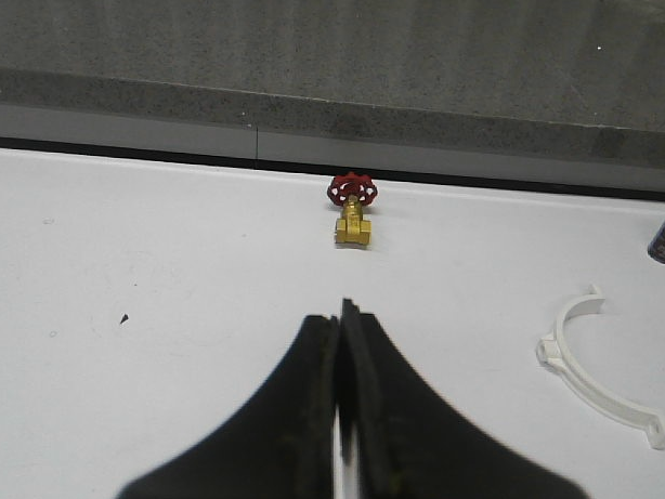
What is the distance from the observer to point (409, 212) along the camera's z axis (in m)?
0.574

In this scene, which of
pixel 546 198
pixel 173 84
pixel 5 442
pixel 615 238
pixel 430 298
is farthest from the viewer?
pixel 546 198

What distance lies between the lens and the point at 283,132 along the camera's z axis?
578 millimetres

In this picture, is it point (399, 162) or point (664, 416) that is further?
point (399, 162)

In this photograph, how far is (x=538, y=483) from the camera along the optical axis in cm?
6.2

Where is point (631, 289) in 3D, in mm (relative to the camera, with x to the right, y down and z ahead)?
(290, 38, 517)

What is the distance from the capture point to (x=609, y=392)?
40.7 cm

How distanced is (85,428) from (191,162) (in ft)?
1.098

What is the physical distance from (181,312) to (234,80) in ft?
0.841

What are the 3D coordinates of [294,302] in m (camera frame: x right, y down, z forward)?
(-0.033, 0.046, 0.464)

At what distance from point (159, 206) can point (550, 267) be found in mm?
397

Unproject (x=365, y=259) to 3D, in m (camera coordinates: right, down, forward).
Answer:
(0.032, 0.009, 0.513)

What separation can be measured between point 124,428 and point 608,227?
1.697ft

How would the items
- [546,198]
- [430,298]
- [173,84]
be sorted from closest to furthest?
[430,298] < [173,84] < [546,198]

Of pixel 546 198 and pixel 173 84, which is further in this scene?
pixel 546 198

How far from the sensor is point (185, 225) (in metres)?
0.524

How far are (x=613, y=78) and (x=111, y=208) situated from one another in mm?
612

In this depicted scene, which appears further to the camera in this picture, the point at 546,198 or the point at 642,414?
the point at 546,198

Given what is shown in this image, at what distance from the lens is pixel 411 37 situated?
2.301ft

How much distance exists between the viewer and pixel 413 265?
0.513 m

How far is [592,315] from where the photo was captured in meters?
0.486

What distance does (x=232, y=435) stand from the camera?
0.073 m

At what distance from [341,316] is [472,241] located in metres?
0.445
